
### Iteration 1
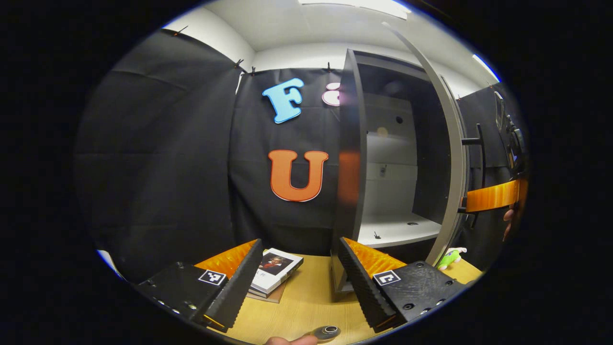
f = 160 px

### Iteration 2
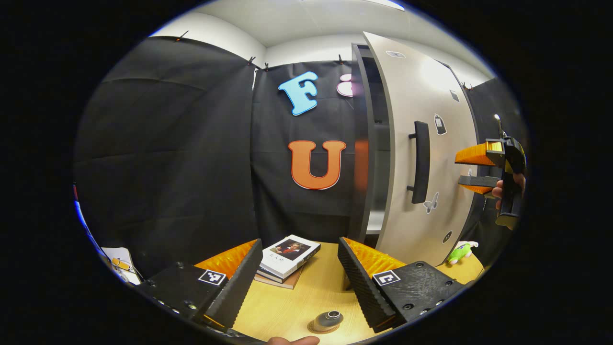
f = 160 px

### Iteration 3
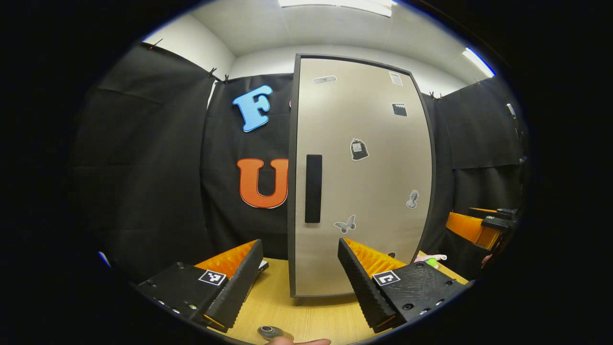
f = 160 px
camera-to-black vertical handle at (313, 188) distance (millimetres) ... 299
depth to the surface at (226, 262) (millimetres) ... 81
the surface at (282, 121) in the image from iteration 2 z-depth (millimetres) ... 862
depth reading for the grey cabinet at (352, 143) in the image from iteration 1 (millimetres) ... 367
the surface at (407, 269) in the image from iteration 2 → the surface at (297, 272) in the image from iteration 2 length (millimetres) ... 556
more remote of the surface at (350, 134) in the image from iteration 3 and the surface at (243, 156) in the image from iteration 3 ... surface at (243, 156) in the image from iteration 3
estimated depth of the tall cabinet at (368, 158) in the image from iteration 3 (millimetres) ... 307
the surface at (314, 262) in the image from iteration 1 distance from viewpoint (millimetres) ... 644
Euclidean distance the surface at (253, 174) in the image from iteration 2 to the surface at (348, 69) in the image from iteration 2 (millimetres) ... 996
